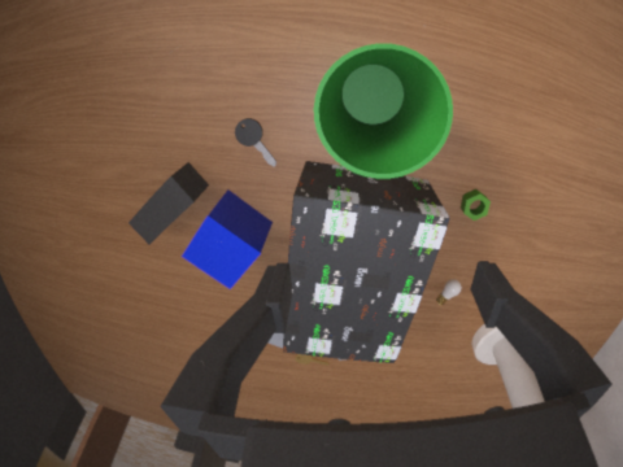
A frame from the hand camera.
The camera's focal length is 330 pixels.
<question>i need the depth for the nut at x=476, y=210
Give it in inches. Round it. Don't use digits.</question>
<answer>twelve inches</answer>
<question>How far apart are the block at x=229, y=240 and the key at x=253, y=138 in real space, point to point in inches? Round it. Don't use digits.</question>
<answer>four inches</answer>
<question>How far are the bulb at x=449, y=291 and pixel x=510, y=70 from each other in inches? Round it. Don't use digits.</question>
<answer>nine inches</answer>
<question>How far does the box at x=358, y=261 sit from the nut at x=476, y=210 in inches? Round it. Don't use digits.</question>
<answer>six inches</answer>
